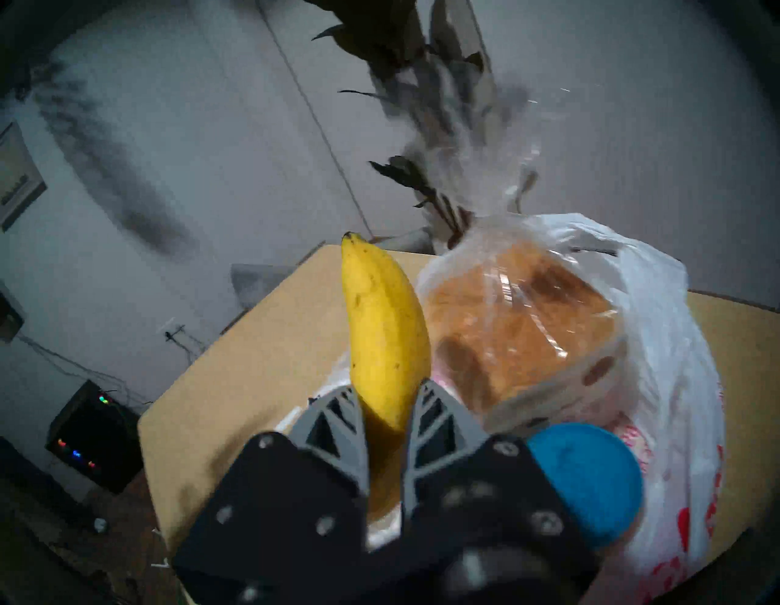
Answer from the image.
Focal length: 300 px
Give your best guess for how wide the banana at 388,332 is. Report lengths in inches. 1.3 in.
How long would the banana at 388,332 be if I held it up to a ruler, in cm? 7.6 cm.
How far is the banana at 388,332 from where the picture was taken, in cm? 11.3 cm.
